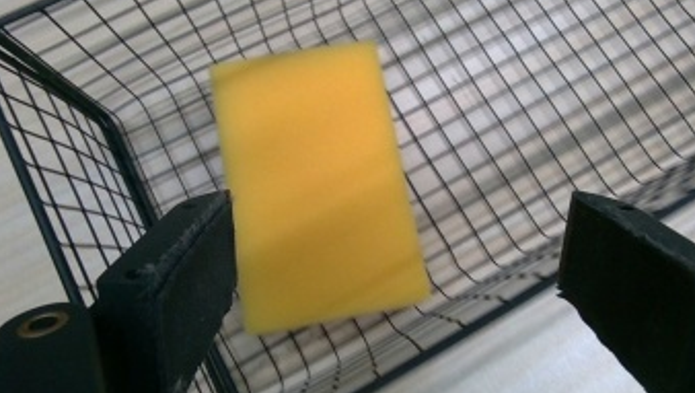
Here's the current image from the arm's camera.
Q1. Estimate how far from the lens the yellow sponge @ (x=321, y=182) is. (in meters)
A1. 0.170 m

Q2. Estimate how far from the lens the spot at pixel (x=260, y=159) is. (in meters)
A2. 0.172 m

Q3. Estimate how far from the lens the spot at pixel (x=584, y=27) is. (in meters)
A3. 0.218 m

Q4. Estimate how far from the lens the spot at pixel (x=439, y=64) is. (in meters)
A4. 0.216 m

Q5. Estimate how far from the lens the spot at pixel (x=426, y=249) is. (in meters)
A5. 0.199 m

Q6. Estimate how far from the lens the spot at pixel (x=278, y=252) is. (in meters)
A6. 0.164 m

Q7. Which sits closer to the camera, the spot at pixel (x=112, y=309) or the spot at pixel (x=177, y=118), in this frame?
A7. The spot at pixel (x=112, y=309)

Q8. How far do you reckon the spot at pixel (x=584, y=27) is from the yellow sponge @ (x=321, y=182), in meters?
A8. 0.159 m

